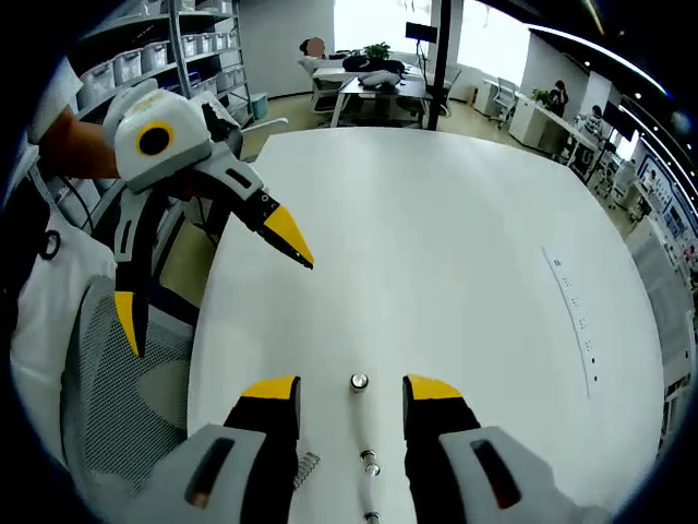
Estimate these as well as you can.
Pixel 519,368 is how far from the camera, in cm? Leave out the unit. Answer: 21.2
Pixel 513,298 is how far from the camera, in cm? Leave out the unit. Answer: 26.6
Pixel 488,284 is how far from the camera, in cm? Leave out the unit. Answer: 27.9
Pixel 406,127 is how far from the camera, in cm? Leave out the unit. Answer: 203.1
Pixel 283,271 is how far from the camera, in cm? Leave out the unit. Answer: 29.2
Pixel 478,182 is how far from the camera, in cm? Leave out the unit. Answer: 41.4
